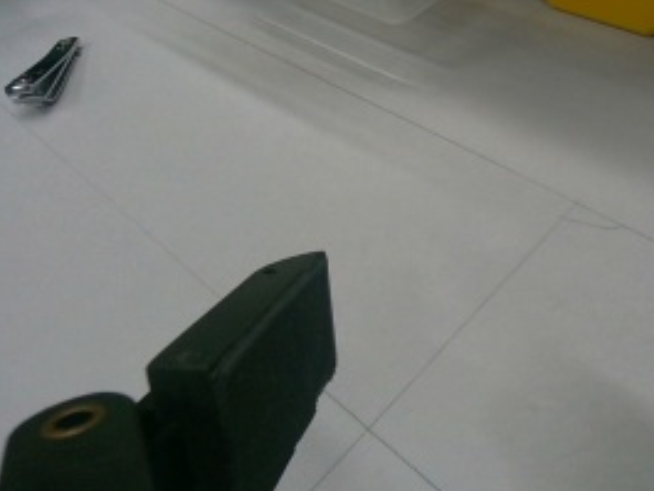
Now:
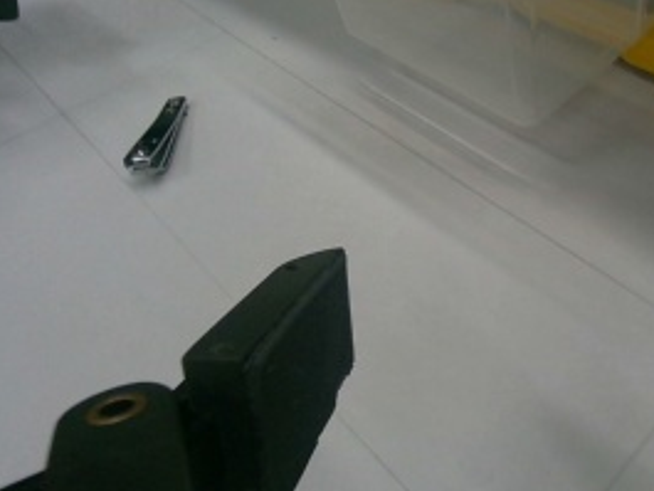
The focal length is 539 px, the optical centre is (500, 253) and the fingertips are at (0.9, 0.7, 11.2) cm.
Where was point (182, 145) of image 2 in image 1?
[73, 79]
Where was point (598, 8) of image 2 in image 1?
out of view
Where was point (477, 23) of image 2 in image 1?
out of view
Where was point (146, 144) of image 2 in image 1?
[31, 75]
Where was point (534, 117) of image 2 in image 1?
[402, 12]
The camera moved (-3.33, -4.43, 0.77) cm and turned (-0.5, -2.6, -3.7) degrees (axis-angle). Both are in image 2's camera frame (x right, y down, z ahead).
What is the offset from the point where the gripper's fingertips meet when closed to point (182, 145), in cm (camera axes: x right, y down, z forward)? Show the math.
Same point in image 1: (73, 79)
Lens distortion: small
Corrected for the turn = (73, 79) rotated by (0.5, 2.6, 3.7) degrees = (122, 54)
Parallax in y = 54 − 145 = -91 px
Pixels from centre = 54 − 253 = -199 px
Depth = (focal length × move down − pixels from centre × move ahead) ÷ parallax = (539 × (-4.43) − (-199) × 0.77) ÷ (-91) = (-2387.77 − (-153.23)) ÷ (-91) = -2234.54 ÷ (-91) = 24.6 cm
Right of the camera ≈ -14.7 cm
Down from the camera ≈ -5.0 cm
From the fingertips = (right, down, depth) − fingertips = (-14.7, -5.0, 24.6) − (0.9, 0.7, 11.2) = (-15.6, -5.7, 13.4) cm
Between the fingers? no
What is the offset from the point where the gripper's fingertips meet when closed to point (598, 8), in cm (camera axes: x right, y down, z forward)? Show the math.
Same point in image 1: out of view, so can't triangulate
Estimated depth ≈ 18.7 cm
Right of the camera = (x − centre x) × depth ÷ focal length = (598 − 500) × 18.7 ÷ 539 = 3.4 cm
Down from the camera = (y − centre y) × depth ÷ focal length = (8 − 253) × 18.7 ÷ 539 = -8.5 cm
From the fingertips = (right, down, depth) − fingertips = (3.4, -8.5, 18.7) − (0.9, 0.7, 11.2) = (2.5, -9.2, 7.5) cm
Between the fingers? no
